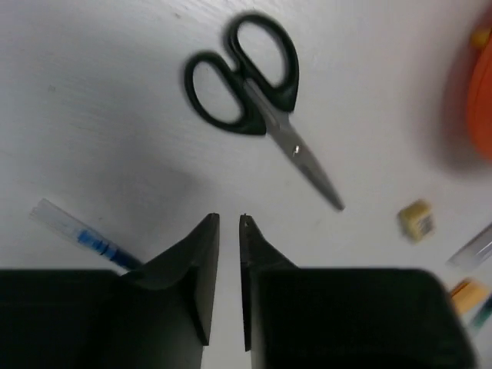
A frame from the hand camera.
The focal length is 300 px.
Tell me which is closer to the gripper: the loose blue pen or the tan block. The loose blue pen
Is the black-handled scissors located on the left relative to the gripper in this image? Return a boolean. False
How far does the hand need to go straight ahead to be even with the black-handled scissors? Roughly 73 mm
